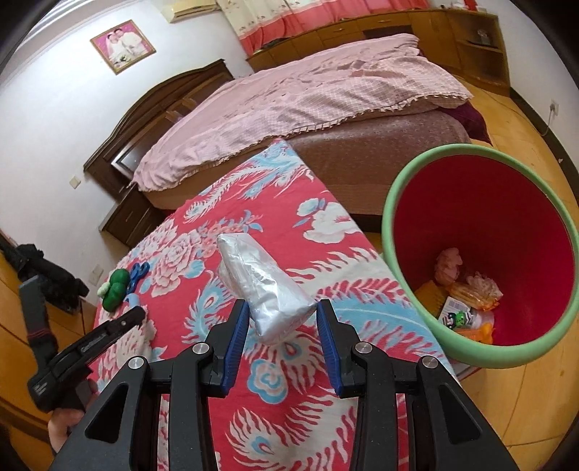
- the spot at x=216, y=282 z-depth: 9.1 inches.
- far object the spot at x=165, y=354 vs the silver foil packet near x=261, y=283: The spot at x=165, y=354.
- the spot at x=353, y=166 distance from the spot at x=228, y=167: 18.8 inches.
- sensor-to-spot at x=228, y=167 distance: 31.8 inches.
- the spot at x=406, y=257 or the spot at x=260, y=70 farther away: The spot at x=260, y=70.
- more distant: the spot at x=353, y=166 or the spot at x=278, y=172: The spot at x=353, y=166.
